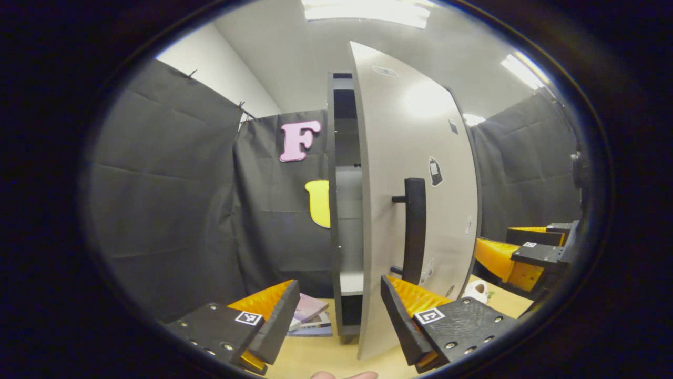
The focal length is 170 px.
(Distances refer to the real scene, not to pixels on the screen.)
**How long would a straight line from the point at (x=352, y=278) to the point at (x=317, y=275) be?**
49.0 cm

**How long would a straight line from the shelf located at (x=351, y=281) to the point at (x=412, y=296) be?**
31.5 cm

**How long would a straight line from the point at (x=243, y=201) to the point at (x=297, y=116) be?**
71.1 cm

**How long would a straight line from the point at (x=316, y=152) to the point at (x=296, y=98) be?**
160.7 cm

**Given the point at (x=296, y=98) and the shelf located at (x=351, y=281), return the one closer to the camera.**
the shelf located at (x=351, y=281)

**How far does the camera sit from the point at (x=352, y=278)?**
38.1 cm

